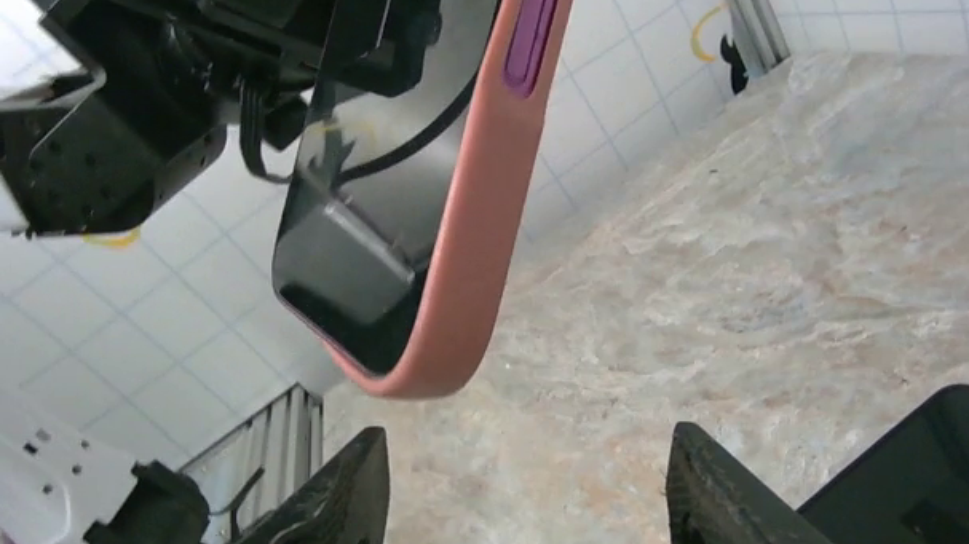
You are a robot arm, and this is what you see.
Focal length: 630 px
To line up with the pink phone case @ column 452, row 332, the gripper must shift left.
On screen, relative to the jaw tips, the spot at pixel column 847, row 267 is higher.
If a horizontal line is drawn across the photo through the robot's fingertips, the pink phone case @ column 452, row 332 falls above it.
